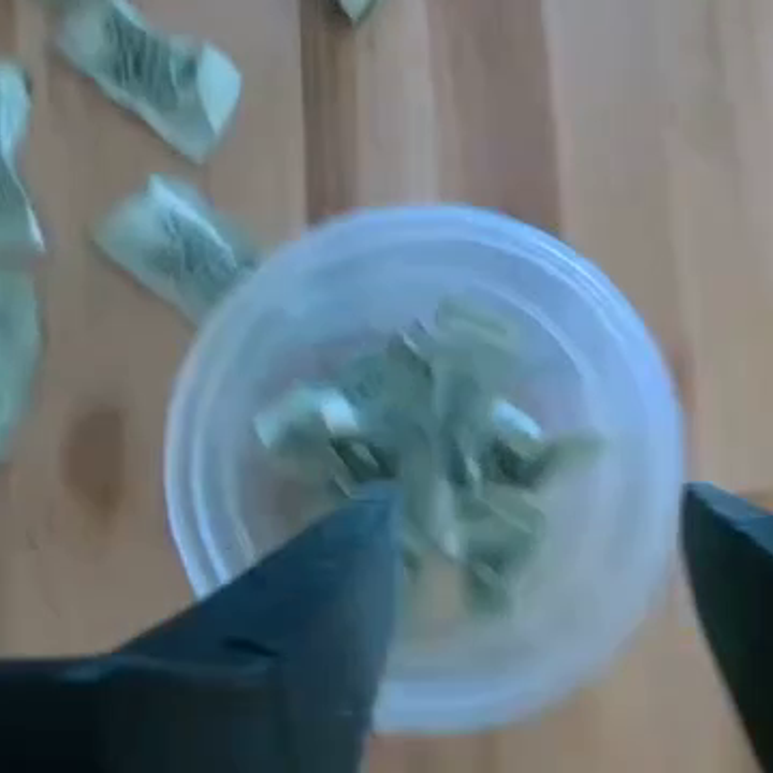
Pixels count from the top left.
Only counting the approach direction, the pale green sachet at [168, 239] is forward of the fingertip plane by 12.4cm.
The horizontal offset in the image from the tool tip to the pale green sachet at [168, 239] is 10.9cm to the left.
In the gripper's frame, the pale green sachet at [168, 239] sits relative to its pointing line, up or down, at 2.4cm up.
